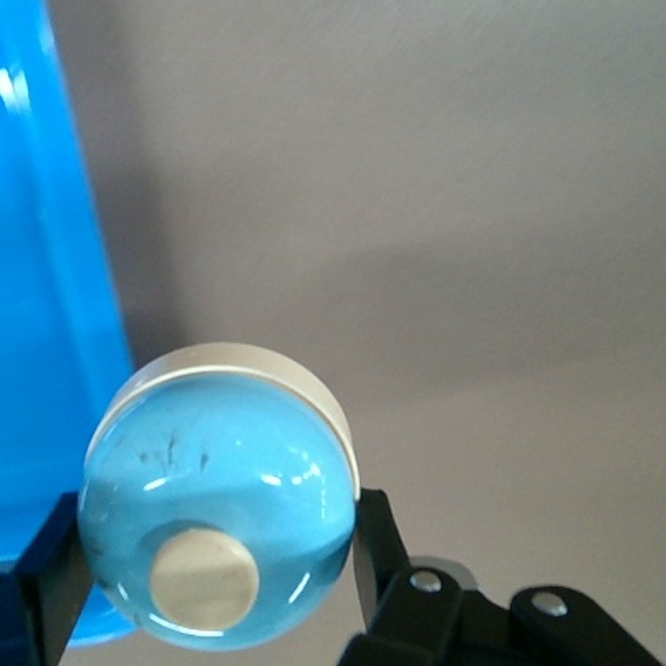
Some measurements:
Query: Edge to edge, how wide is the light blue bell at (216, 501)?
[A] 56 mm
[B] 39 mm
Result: A
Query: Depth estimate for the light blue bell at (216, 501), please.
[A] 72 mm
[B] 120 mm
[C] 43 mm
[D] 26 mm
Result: B
